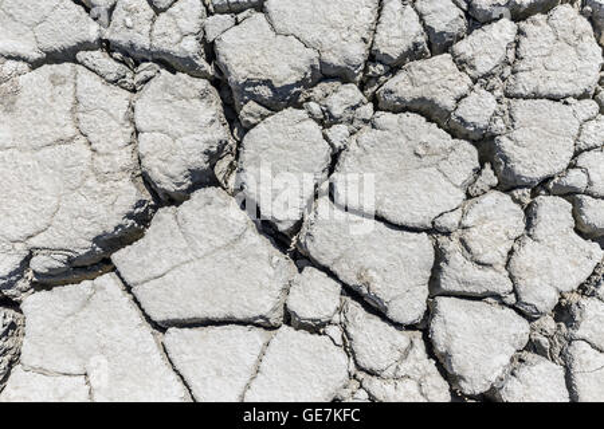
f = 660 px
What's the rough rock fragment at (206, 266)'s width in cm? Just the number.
14.5
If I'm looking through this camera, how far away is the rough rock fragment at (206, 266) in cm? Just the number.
54.4
